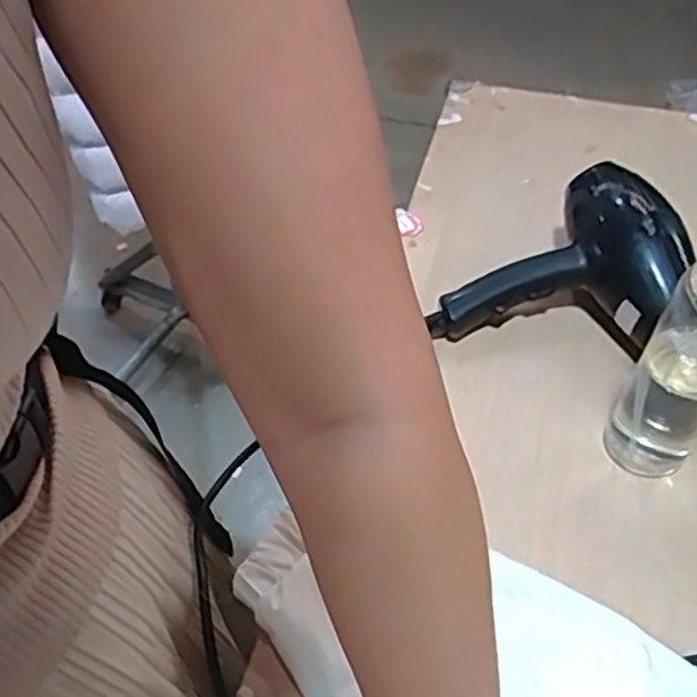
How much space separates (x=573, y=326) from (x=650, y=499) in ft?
0.61

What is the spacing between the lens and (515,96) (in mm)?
957

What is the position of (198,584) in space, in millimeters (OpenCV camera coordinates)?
(-105, 166, 494)

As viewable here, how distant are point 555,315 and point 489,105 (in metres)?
0.38

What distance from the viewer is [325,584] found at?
31.1cm

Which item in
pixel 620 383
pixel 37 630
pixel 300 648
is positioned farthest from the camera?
pixel 620 383

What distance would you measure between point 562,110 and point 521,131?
54mm

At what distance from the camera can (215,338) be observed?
0.870 feet

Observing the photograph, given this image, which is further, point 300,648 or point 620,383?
point 620,383

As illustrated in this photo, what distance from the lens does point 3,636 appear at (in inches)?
12.08

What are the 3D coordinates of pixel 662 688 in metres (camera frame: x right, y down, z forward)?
(0.185, 0.200, 0.410)

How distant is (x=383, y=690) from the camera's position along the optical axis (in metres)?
0.31

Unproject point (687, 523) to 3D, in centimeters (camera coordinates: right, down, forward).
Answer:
(25.8, 13.5, 55.1)

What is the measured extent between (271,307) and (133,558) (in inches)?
9.05

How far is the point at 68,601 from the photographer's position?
0.34m

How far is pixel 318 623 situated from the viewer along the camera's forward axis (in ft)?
1.44

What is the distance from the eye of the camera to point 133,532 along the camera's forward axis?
0.41 meters

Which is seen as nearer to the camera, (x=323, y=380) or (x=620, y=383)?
(x=323, y=380)

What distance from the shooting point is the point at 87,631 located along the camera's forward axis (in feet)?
1.15

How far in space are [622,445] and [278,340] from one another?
430 mm

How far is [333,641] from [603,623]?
0.17m

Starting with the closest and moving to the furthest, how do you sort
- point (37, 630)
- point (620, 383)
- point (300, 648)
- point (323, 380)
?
point (323, 380)
point (37, 630)
point (300, 648)
point (620, 383)
